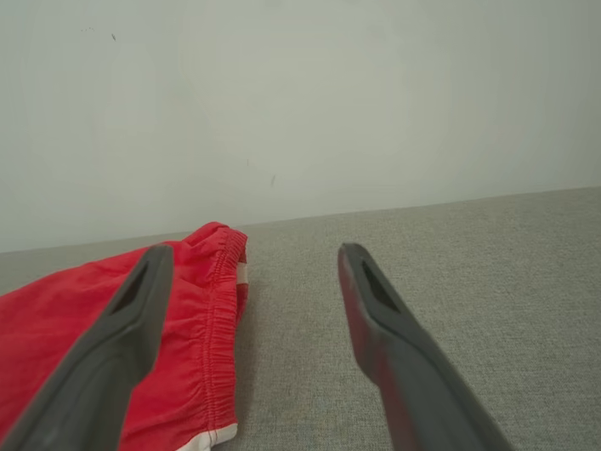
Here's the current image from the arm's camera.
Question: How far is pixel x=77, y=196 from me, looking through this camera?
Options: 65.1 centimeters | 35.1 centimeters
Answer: 65.1 centimeters

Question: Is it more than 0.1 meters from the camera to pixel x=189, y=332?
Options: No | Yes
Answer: Yes

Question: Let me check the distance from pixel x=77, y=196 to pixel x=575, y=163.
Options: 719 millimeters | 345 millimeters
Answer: 719 millimeters

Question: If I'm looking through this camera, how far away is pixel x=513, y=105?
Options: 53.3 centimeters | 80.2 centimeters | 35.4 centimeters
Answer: 53.3 centimeters

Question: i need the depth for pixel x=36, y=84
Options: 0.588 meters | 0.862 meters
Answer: 0.588 meters

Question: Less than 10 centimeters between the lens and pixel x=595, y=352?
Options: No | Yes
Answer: No

